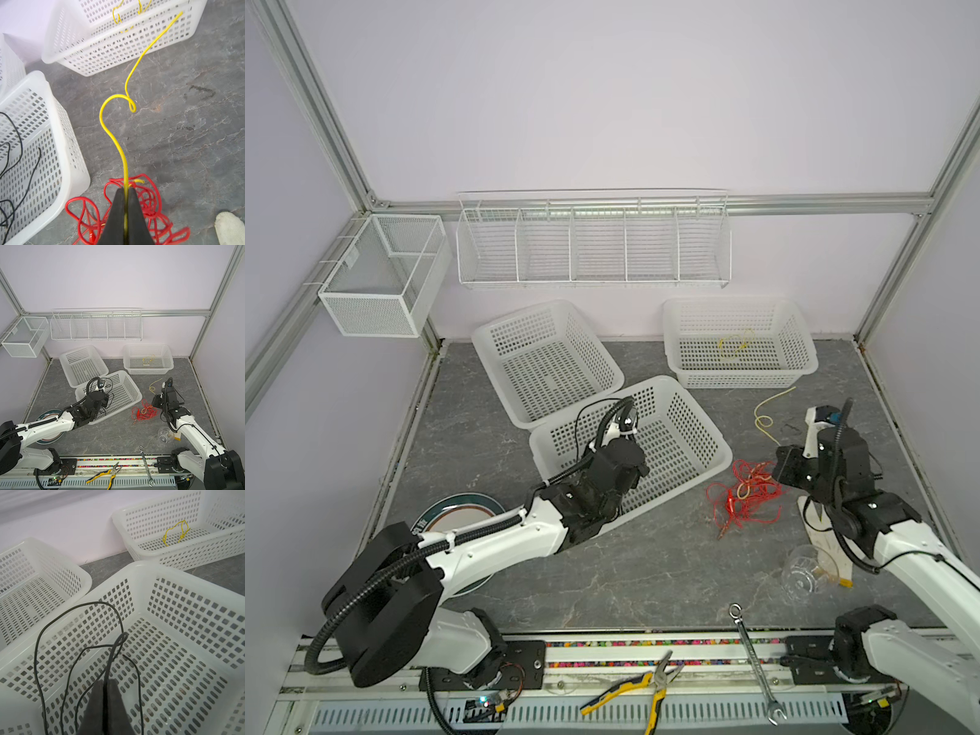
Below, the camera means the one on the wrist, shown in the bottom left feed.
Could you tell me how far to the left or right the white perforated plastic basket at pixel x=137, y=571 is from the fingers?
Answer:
0.069 meters right
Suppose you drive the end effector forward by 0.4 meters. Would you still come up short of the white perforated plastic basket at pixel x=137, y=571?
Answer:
no
